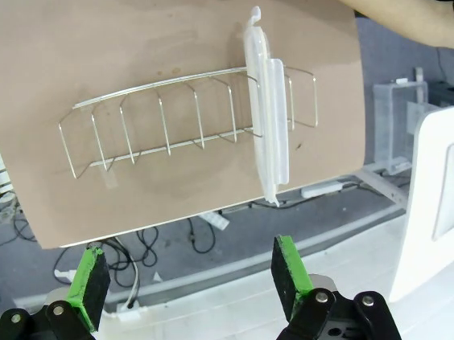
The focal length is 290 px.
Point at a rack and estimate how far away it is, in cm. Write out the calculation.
Pixel: (213, 76)
Edge pixels: (153, 83), (169, 154)
Size in the image = sqrt((169 - 153)^2 + (154 - 83)^2) = 73 px
Real size: about 10.6 cm
Distance from the camera = focal length * real size / size in the image = 290 * 10.6 / 73 = 42.1 cm
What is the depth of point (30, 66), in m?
0.349
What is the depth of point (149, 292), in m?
1.741
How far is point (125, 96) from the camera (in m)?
0.390
